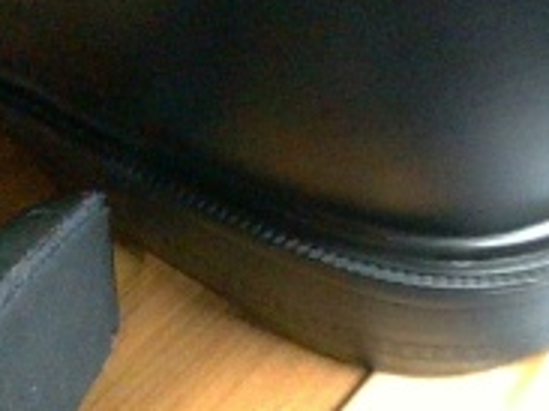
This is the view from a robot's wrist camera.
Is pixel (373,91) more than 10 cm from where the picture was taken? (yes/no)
no
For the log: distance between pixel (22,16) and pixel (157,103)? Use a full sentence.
The estimated distance from pixel (157,103) to pixel (22,16) is 1.9 cm.
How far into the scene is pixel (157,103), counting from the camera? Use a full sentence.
The depth of pixel (157,103) is 7.7 cm.
